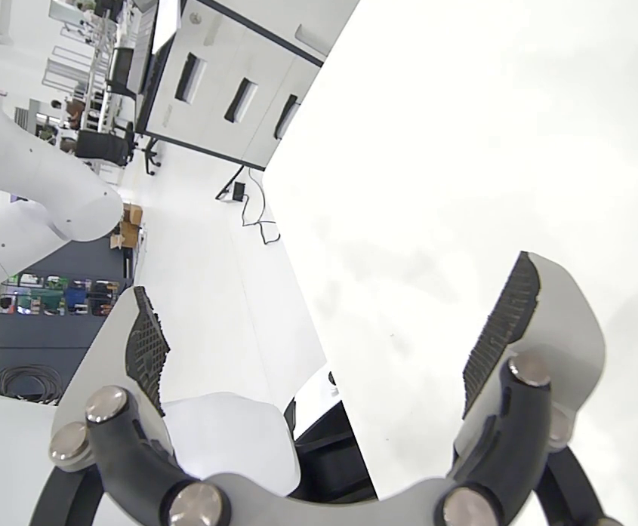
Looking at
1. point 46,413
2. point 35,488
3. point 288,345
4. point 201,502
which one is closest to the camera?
point 201,502

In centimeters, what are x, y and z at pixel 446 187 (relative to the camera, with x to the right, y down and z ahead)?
(14.8, -8.9, 41.8)

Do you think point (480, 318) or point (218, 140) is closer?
point (480, 318)

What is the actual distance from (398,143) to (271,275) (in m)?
1.66

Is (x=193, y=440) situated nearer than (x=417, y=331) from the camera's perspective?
No

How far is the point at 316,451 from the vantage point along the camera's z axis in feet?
3.01

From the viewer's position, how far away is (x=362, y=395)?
0.48m

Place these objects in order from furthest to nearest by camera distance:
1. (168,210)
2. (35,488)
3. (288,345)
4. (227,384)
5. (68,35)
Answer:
(68,35) > (168,210) > (227,384) > (288,345) > (35,488)

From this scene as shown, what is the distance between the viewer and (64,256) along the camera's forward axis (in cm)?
391.8

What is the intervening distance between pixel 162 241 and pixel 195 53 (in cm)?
337.1

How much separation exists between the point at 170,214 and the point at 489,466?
4078 mm

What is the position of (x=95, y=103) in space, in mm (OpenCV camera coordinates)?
(-2708, -1918, 4462)

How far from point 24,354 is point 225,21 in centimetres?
430.8

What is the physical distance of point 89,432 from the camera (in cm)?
7.5

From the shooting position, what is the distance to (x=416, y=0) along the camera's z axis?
0.49 meters

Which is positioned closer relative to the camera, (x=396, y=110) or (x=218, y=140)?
(x=396, y=110)

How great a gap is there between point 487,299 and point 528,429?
32.4 centimetres

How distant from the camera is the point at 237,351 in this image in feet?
7.51

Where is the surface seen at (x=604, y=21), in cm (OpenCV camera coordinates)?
(26.0, -22.3, 29.8)

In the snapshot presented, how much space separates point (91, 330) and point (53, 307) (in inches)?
17.09

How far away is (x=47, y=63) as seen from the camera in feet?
16.36

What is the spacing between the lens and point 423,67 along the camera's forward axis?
1.548ft

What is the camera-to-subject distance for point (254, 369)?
2095 mm
